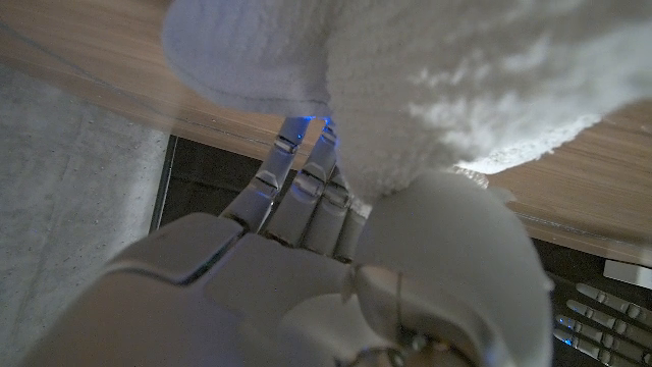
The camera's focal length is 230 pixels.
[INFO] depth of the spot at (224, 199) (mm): 675
